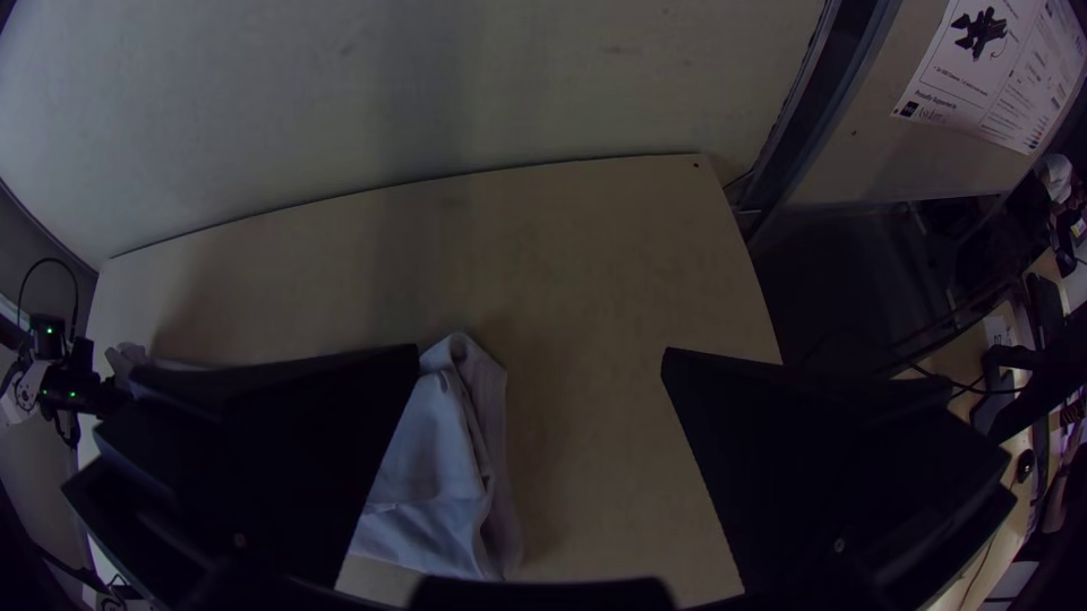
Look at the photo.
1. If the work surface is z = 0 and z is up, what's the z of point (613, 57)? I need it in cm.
13.2
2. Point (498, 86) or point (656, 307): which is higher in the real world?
point (498, 86)
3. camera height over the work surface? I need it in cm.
34.4
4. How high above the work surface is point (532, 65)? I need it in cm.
12.8
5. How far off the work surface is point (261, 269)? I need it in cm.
0.0
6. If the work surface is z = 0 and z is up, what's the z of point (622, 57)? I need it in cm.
13.2
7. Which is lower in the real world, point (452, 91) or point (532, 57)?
point (452, 91)
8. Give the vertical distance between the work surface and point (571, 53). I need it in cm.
13.9
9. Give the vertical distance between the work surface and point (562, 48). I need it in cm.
14.4
